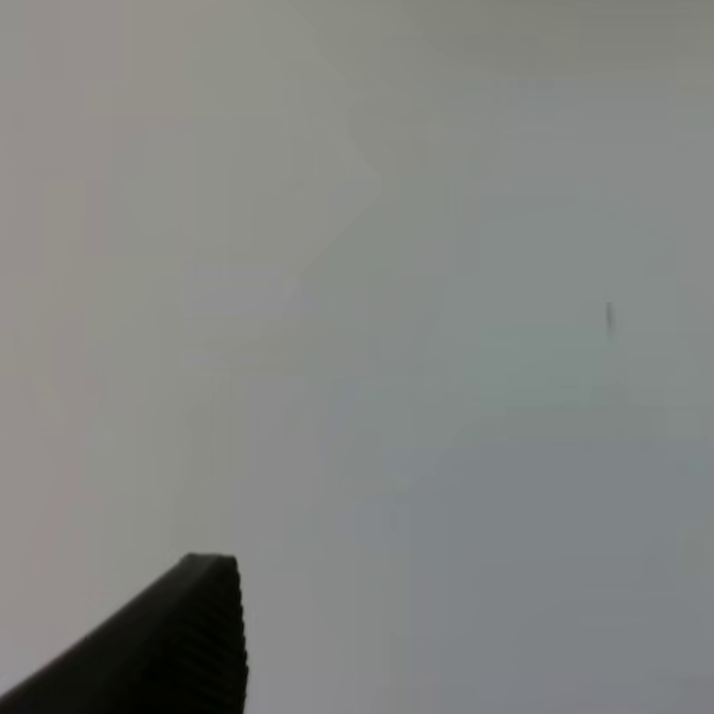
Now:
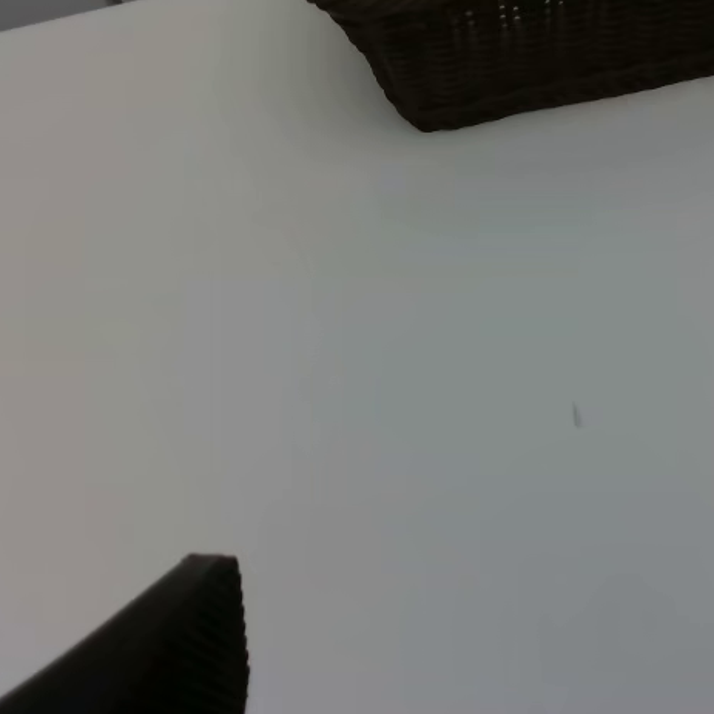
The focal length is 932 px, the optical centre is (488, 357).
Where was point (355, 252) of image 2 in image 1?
[385, 109]
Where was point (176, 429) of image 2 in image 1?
[184, 289]
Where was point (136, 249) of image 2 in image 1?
[144, 81]
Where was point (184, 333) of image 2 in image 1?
[195, 183]
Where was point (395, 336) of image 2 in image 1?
[424, 210]
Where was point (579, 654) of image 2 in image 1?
[596, 565]
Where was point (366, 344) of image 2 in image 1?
[392, 215]
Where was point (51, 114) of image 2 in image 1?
out of view
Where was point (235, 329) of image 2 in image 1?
[250, 184]
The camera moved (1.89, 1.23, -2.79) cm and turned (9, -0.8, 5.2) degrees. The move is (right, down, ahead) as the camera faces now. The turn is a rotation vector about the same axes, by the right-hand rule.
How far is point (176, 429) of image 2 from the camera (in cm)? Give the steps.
Same point in image 1: (184, 289)
Lens distortion: small
With the camera's turn undone = (184, 289) rotated by (-9, 0.8, -5.2) degrees = (199, 463)
Disparity in y = 463 - 429 = 34 px
Pixels from centre = 463 - 357 = 106 px
Depth = (focal length * move down - pixels from centre * move ahead) / disparity = (932 * 1.23 - 106 * (-2.79)) / 34 = (1146.36 - (-295.74)) / 34 = 1442.1 / 34 = 42.4 cm
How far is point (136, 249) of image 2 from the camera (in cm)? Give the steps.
Same point in image 1: (144, 81)
Lens distortion: small
With the camera's turn undone = (144, 81) rotated by (-9, 0.8, -5.2) degrees = (153, 265)
Disparity in x = 153 - 136 = 17 px
Pixels from centre = 153 - 488 = -335 px
Depth = (focal length * move right - pixels from centre * move ahead) / disparity = (932 * 1.89 - (-335) * (-2.79)) / 17 = (1761.48 - 934.65) / 17 = 826.83 / 17 = 48.6 cm
